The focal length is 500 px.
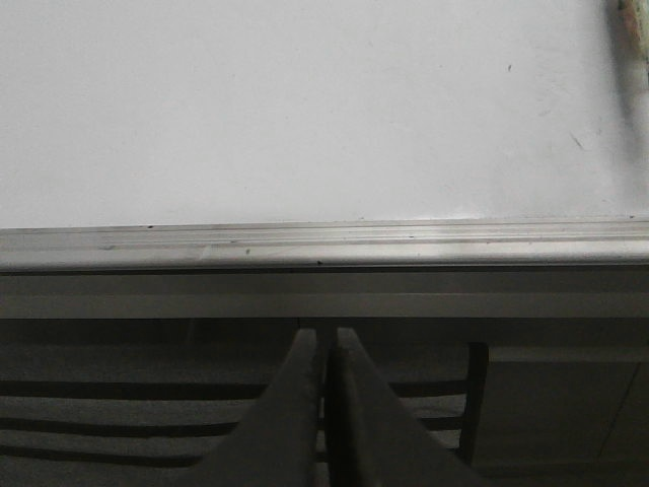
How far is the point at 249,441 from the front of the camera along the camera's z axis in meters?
0.069

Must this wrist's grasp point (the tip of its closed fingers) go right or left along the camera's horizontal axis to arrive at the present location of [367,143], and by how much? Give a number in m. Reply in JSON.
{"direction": "right", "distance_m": 0.021}

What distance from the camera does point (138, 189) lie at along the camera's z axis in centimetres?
24.7

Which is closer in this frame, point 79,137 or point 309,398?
point 309,398

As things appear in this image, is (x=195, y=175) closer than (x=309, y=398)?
No

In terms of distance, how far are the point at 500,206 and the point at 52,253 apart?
217mm

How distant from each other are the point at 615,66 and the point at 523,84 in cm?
4.0

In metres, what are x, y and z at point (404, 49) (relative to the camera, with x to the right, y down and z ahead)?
(0.037, -0.081, 0.235)

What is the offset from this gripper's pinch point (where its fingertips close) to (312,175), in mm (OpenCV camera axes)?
(-5, -56, 123)

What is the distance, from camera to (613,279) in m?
0.231

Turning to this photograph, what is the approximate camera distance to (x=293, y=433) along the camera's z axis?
0.071 meters

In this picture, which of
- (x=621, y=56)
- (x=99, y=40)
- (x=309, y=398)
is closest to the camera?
(x=309, y=398)

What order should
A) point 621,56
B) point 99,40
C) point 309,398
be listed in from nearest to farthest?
point 309,398 < point 621,56 < point 99,40

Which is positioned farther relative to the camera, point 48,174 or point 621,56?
point 48,174

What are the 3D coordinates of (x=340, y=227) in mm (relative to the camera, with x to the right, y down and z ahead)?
(7, 2, 238)

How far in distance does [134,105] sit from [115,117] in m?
0.011

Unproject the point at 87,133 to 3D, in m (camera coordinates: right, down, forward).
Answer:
(-0.117, -0.044, 0.249)

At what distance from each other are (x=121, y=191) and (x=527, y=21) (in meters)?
0.208

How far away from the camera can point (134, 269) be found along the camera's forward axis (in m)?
0.244

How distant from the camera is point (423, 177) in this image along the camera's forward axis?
234 millimetres

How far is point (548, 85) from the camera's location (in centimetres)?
22.8

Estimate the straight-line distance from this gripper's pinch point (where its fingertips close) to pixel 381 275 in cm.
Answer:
12.5

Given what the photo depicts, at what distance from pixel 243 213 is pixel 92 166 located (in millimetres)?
79

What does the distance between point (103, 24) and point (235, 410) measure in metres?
0.254

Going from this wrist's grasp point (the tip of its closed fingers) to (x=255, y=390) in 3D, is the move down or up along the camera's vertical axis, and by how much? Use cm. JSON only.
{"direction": "down", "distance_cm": 7.7}

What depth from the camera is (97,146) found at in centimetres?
24.8

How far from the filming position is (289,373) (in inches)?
3.53
